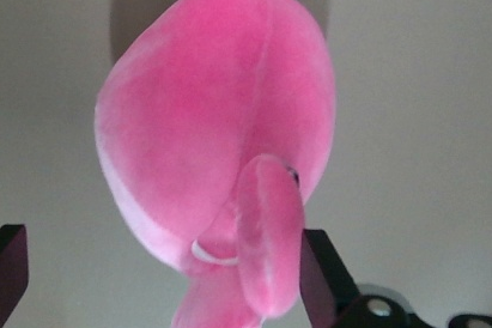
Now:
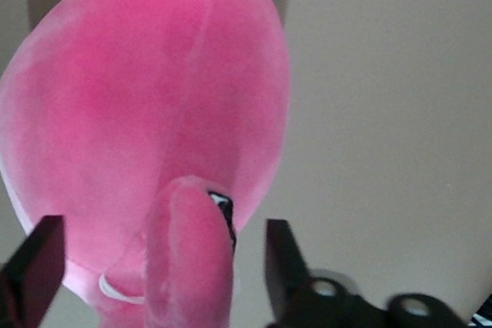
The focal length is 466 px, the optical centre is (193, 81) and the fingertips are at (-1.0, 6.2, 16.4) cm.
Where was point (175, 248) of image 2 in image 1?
[264, 199]
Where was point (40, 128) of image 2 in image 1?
[142, 127]
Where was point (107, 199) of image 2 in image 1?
[199, 178]
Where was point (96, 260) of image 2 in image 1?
[190, 228]
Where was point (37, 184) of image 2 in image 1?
[142, 171]
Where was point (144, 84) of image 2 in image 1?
[223, 89]
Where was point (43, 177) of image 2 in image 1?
[147, 165]
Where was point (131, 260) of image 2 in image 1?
[219, 225]
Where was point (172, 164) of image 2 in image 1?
[249, 149]
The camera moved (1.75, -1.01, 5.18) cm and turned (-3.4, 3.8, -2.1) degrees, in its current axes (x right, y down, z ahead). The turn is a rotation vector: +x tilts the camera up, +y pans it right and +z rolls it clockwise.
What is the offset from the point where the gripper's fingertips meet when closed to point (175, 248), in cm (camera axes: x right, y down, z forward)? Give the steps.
In image 1: (264, 199)
Lens distortion: small
Corrected for the turn = (264, 199) rotated by (3.4, -3.8, 2.1) degrees = (228, 171)
Shift in y = 171 - 248 = -77 px
Pixels from centre = 171 - 81 = 90 px
Depth = (focal length × move down - pixels from centre × move ahead) / shift = (466 × (-1.01) - 90 × 5.18) / (-77) = (-470.66 - 466.2) / (-77) = -936.86 / (-77) = 12.2 cm
Right of the camera = (x - centre x) × depth / focal length = (175 - 193) × 12.2 / 466 = -0.5 cm
Down from the camera = (y - centre y) × depth / focal length = (248 - 81) × 12.2 / 466 = 4.4 cm
Offset = (right, down, depth) - fingertips = (-0.5, 4.4, 12.2) - (-1.0, 6.2, 16.4) = (0.5, -1.8, -4.2) cm
Between the fingers? no
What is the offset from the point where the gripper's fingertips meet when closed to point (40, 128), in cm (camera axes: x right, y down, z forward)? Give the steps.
In image 1: (142, 127)
Lens distortion: small
Corrected for the turn = (142, 127) rotated by (3.4, -3.8, 2.1) degrees = (110, 97)
Shift in x = 110 - 40 = 70 px
Pixels from centre = 110 - 193 = -83 px
Depth = (focal length × move right - pixels from centre × move ahead) / shift = (466 × 1.75 - (-83) × 5.18) / 70 = (815.5 - (-429.94)) / 70 = 1245.44 / 70 = 17.8 cm
Right of the camera = (x - centre x) × depth / focal length = (40 - 193) × 17.8 / 466 = -5.8 cm
Down from the camera = (y - centre y) × depth / focal length = (128 - 81) × 17.8 / 466 = 1.8 cm
Offset = (right, down, depth) - fingertips = (-5.8, 1.8, 17.8) - (-1.0, 6.2, 16.4) = (-4.8, -4.4, 1.4) cm
Between the fingers? no
